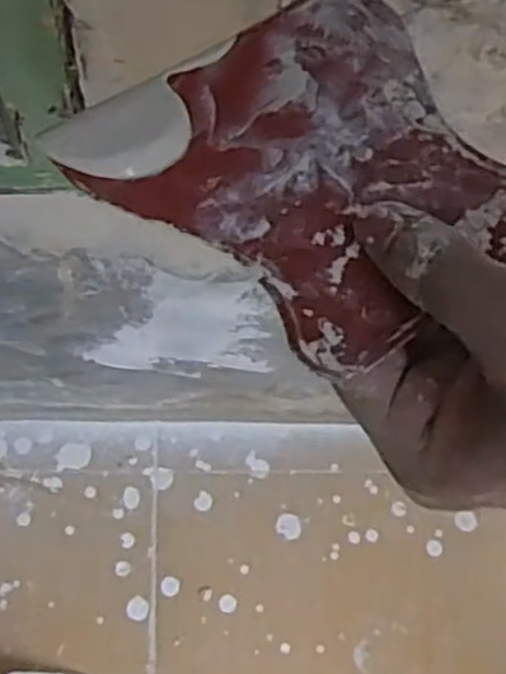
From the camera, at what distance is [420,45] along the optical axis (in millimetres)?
323

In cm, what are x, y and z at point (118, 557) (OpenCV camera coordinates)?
(-13.0, 21.1, 82.6)

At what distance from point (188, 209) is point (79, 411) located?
0.631 m

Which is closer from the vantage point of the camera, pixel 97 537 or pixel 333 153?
pixel 333 153

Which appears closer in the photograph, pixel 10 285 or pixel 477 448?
pixel 477 448

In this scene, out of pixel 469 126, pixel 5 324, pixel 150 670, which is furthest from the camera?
pixel 150 670

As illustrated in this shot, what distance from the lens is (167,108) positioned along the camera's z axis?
239 mm

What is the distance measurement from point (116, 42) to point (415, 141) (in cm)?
13.1

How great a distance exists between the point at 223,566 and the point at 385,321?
25.85 inches

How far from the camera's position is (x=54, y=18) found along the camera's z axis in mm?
300

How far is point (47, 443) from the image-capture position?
85.2 centimetres

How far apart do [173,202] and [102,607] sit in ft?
2.180

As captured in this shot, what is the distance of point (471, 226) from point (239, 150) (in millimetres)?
68

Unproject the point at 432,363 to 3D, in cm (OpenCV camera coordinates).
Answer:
(4.5, 0.6, 22.2)

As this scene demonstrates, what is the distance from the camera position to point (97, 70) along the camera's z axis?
0.329 m

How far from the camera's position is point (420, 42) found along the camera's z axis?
322 mm

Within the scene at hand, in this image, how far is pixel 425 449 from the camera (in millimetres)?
210

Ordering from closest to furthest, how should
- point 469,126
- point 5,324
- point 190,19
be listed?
point 190,19, point 469,126, point 5,324

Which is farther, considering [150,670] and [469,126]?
[150,670]

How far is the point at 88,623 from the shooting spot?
80.5 cm

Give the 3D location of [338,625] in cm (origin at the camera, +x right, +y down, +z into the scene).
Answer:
(7.9, 26.8, 82.7)

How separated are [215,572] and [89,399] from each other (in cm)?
20.7

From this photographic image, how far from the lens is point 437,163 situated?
0.248 metres
